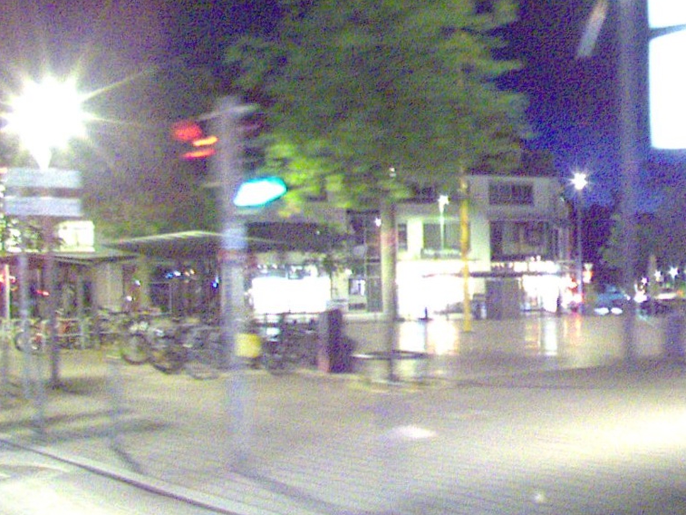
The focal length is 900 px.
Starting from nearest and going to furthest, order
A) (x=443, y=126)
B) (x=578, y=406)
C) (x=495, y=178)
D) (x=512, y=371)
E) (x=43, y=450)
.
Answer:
(x=43, y=450), (x=578, y=406), (x=443, y=126), (x=495, y=178), (x=512, y=371)

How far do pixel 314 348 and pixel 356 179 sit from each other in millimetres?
5045

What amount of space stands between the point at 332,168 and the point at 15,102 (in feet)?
185

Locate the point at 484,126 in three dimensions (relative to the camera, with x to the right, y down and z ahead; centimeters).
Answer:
(227, -204, 1441)

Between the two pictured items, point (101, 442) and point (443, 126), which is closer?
point (101, 442)

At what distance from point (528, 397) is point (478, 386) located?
5.42 feet

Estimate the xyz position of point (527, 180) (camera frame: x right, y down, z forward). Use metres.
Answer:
(14.84, -6.04, 71.63)

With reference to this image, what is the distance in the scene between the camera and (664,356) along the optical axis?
755 inches

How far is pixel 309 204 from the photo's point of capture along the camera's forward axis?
220 feet

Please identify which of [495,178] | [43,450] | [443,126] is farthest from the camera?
[495,178]

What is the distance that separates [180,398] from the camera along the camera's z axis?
1384 cm

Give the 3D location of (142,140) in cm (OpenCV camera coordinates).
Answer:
(-435, -256, 2193)

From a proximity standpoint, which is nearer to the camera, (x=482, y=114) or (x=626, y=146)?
(x=482, y=114)

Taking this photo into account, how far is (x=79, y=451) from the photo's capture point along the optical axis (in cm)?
985

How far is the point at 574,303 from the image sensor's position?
2355 inches

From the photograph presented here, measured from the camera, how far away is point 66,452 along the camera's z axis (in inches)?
385

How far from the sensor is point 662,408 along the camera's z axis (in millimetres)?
10565

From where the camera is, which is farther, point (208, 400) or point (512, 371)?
point (512, 371)

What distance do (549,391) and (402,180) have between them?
3831mm

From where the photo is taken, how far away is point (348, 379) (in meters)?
16.1

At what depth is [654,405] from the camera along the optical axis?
10.9 metres

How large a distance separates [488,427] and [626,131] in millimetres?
8918

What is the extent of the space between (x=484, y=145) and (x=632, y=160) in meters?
4.05
